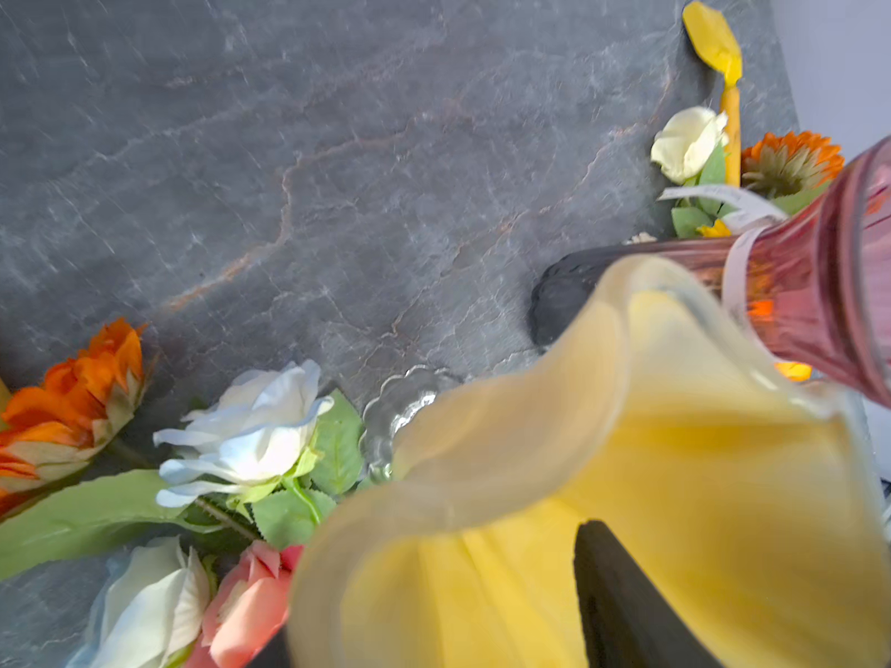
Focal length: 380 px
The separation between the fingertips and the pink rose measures 16.5 centimetres.
